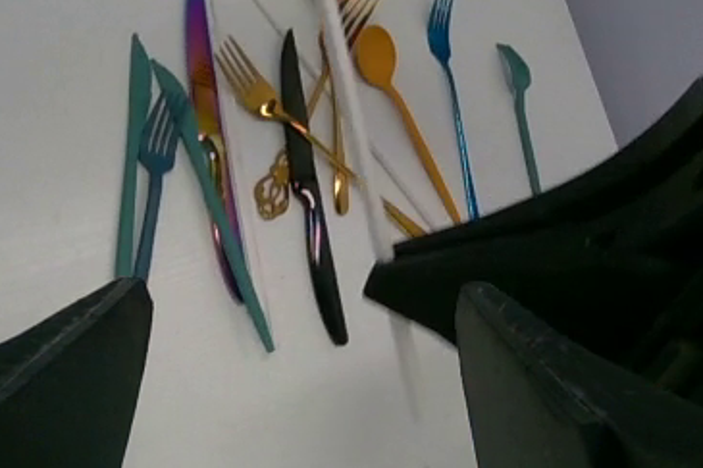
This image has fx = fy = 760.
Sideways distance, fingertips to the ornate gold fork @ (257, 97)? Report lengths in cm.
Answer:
About 4.3 centimetres to the left, I think.
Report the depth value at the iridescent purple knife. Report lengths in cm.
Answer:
Looks like 47.4 centimetres.
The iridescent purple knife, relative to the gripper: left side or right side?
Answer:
My answer: left.
